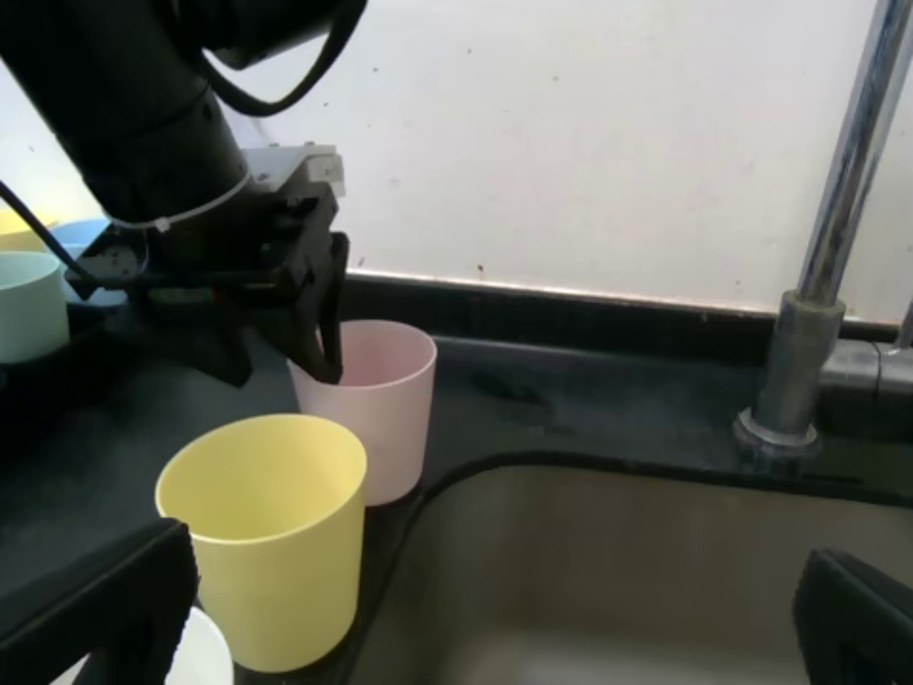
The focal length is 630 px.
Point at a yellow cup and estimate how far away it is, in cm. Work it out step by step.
Position in the image: (259, 484)
Opposite edges: (235, 423), (336, 642)
Size in the image = √((336 - 235)² + (642 - 423)²) = 241 px
Physical size ≈ 10.0 cm
Distance from the camera = focal length × physical size / size in the image = 630 × 10.0 / 241 = 26.1 cm
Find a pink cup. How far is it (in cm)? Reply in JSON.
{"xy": [377, 402], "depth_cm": 30.5}
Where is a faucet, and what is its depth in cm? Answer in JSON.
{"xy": [816, 360], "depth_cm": 38.3}
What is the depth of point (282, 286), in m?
0.242
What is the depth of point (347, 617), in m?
0.260
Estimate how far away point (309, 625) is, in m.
0.240
